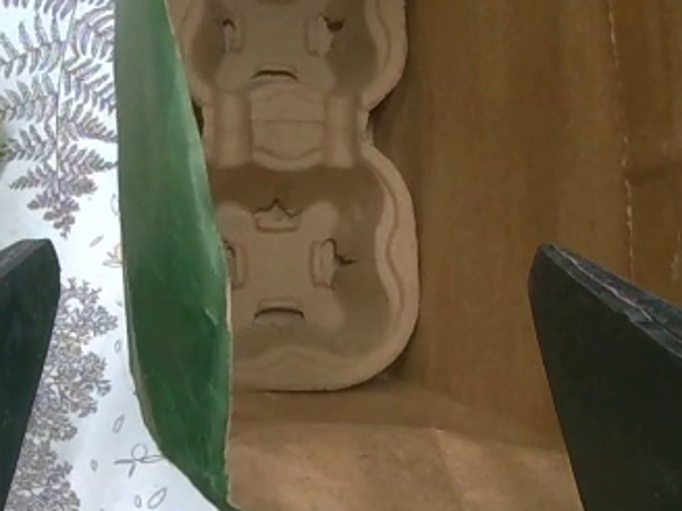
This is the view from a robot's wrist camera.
**Question:** The surface at (77, 1) and the surface at (570, 329): which is further from the camera?
**Answer:** The surface at (77, 1).

**Question:** The surface at (21, 435) and the surface at (142, 435): which is further from the camera?
**Answer:** The surface at (142, 435).

**Question:** In three-dimensional space, how far apart are the surface at (142, 435) and the surface at (111, 244)?
**Answer:** Roughly 8.4 cm.

